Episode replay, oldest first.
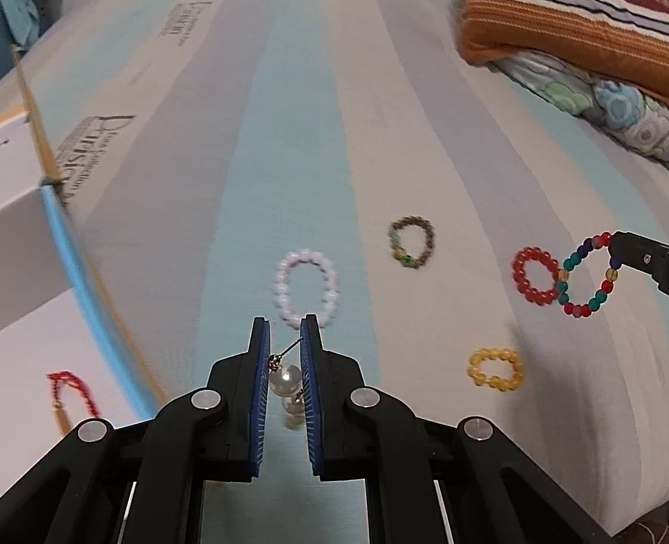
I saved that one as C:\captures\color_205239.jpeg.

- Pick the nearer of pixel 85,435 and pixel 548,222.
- Pixel 85,435.
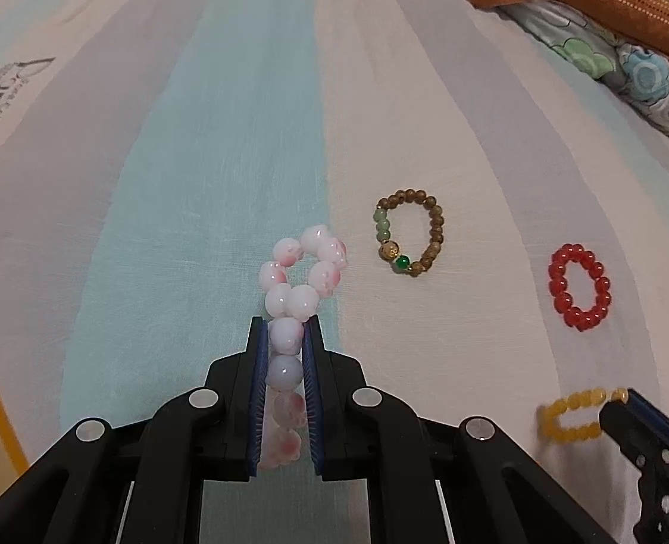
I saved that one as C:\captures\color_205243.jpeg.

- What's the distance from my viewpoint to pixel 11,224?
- 180 millimetres.
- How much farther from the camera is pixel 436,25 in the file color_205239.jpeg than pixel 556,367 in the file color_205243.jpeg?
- 605 millimetres.
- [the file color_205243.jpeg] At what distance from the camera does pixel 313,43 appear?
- 354 millimetres.
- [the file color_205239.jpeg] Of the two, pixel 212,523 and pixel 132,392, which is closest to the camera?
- Pixel 132,392.
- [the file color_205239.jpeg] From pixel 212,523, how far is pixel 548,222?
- 491 millimetres.
